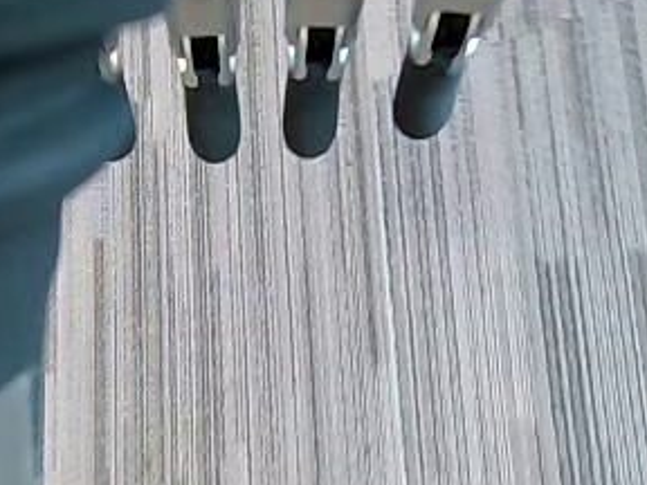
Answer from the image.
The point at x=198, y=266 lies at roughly eight hundred sixty-two millimetres from the camera.
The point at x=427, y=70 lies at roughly one hundred sixty-two millimetres from the camera.
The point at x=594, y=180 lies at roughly seven hundred eight millimetres from the camera.
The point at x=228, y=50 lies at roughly one hundred forty-six millimetres from the camera.
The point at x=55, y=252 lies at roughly ninety-three millimetres from the camera.
